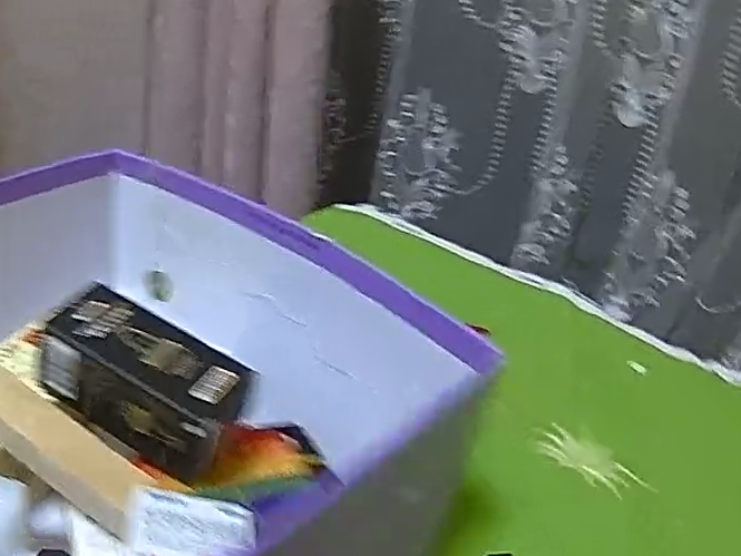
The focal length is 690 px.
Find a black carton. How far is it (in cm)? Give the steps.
Position in the image: (146, 378)
Edges: (45, 327), (224, 431)
Size in the image = sqrt((224 - 45)**2 + (431 - 327)**2) = 207 px
True size ~ 8.2 cm
Distance from the camera = focal length * true size / size in the image = 690 * 8.2 / 207 = 27.3 cm
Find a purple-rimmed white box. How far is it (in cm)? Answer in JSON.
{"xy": [281, 232], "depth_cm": 29.5}
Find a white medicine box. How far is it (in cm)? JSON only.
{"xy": [191, 534], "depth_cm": 22.5}
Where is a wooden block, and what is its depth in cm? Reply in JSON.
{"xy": [40, 433], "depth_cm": 24.8}
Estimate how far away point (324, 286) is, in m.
0.285
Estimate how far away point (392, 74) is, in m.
0.889
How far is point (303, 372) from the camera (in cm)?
31.0
